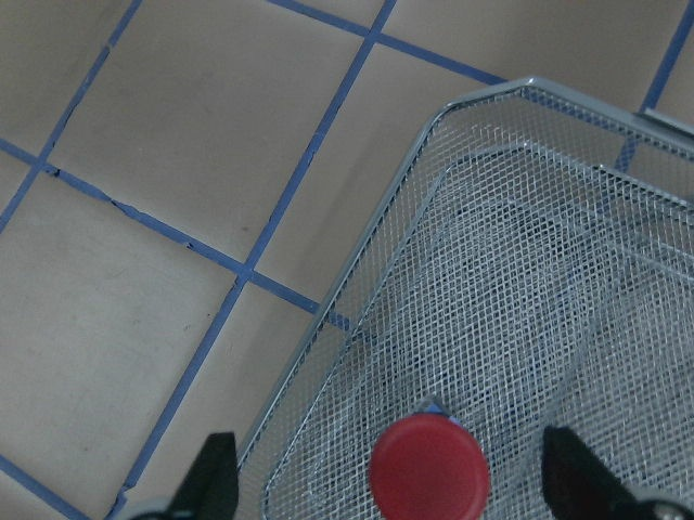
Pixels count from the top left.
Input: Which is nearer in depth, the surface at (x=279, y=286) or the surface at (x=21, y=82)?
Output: The surface at (x=279, y=286).
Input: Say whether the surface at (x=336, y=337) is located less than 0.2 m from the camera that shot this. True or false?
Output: False.
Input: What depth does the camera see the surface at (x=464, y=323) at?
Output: 0.367 m.
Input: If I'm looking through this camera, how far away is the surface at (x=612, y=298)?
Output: 0.353 m.
